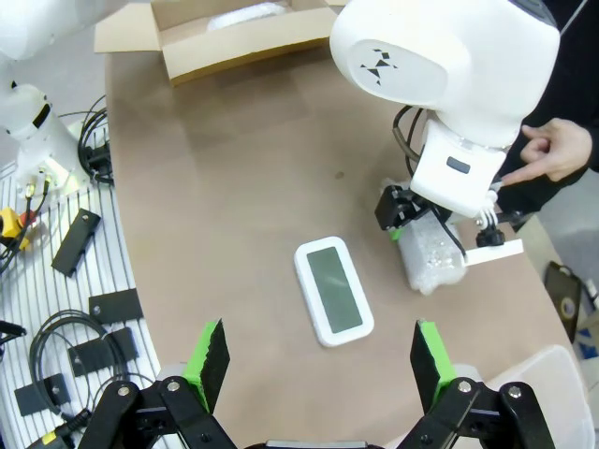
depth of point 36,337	50.8 cm
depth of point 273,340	43.6 cm
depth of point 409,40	18.7 cm
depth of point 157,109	59.8 cm
